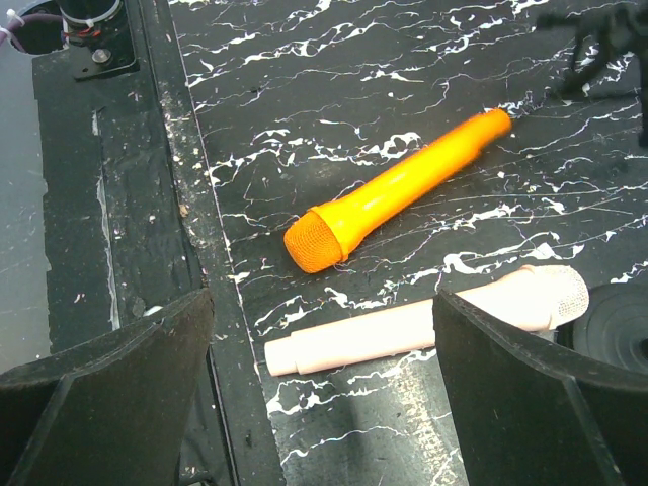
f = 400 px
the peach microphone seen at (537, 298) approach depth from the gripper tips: 7.0cm.
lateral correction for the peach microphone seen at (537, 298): Right.
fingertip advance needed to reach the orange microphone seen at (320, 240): 11.4cm.
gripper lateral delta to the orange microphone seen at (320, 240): Left 0.2cm.
